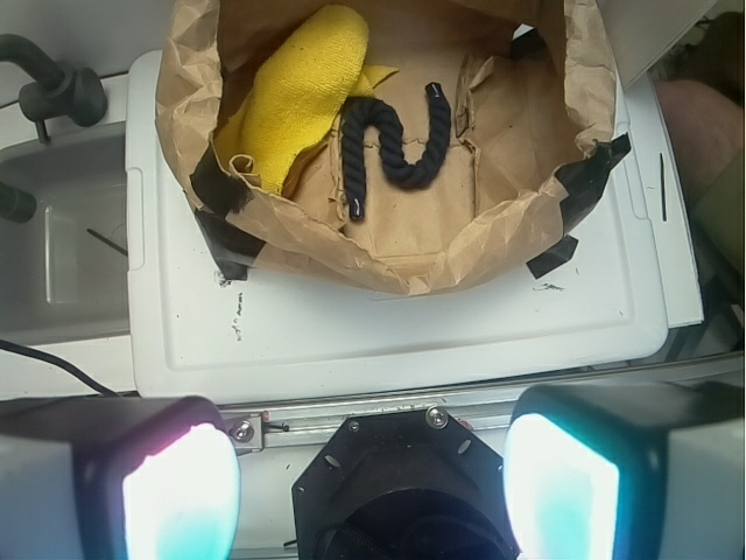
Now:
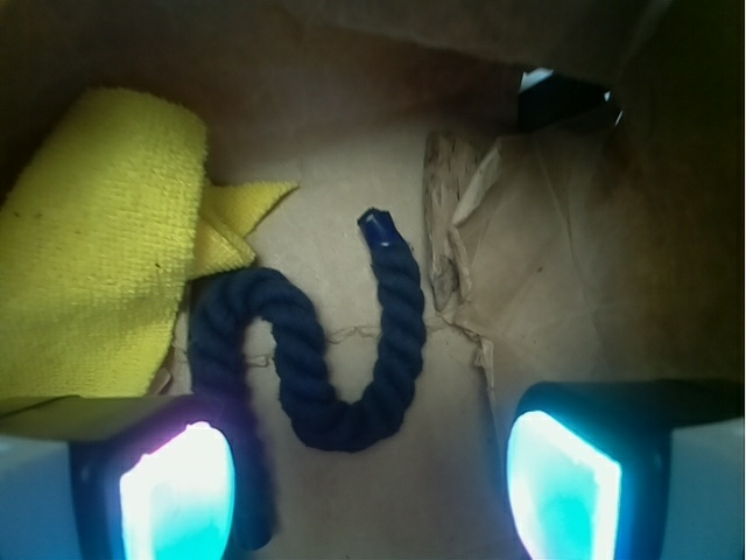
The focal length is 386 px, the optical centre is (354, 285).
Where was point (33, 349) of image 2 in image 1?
[277, 109]
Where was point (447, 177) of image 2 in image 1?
[469, 72]
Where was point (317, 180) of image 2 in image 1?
[408, 69]
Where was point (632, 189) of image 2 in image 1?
[557, 88]
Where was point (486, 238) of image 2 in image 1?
[485, 105]
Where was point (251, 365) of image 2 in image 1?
[365, 146]
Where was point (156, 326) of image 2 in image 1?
[327, 117]
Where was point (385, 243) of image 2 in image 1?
[437, 95]
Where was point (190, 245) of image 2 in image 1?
[358, 73]
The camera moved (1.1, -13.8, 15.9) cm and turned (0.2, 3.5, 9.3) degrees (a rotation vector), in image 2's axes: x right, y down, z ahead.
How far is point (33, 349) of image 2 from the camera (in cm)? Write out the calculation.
Match in image 1: (277, 109)
Lens distortion: too large to triangulate
Depth by eye: about 11.8 cm
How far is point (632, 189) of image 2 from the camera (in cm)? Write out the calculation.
Match in image 1: (557, 88)
Lens distortion: too large to triangulate
Depth by eye: about 13.4 cm
